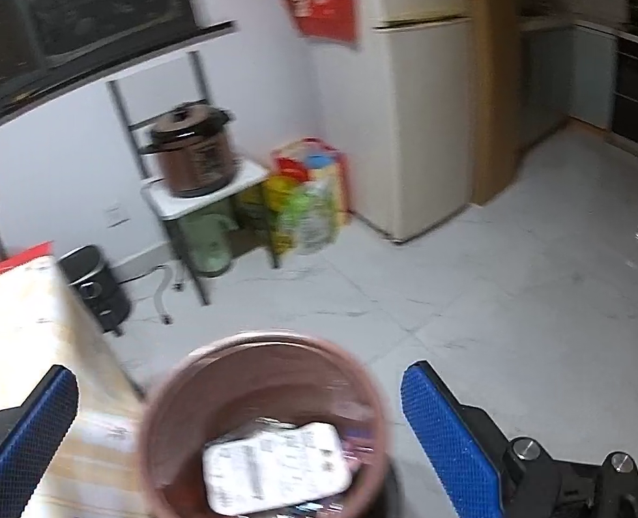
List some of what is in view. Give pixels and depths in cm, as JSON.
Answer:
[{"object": "small black appliance", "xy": [99, 284], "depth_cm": 134.1}, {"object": "fridge", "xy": [408, 79], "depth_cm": 124.3}, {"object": "pink round trash bin", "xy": [174, 476], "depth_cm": 37.9}, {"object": "brown pressure cooker", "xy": [193, 150], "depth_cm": 117.4}, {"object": "white printed wrapper", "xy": [278, 466], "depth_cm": 46.2}]

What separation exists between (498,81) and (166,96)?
1374 mm

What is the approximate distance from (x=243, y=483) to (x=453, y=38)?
1485 mm

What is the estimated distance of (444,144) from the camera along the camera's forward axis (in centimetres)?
149.2

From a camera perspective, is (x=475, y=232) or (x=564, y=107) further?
(x=564, y=107)

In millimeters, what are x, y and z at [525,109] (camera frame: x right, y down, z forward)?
(1200, -803, 1931)

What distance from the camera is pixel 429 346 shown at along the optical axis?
126.4 centimetres

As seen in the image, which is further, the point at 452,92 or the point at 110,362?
the point at 452,92

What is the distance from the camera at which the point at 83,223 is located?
1.443m

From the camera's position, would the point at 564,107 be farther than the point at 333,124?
Yes

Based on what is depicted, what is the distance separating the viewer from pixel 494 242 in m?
1.610

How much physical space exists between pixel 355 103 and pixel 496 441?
148.7 cm

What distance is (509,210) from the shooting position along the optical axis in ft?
5.794

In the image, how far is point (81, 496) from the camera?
0.953 ft

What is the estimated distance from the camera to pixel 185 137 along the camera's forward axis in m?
1.155

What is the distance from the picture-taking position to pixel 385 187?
1531 millimetres

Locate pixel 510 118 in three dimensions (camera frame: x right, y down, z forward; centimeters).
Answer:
(92.1, -62.7, 164.0)

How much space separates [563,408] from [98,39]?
82.69 inches
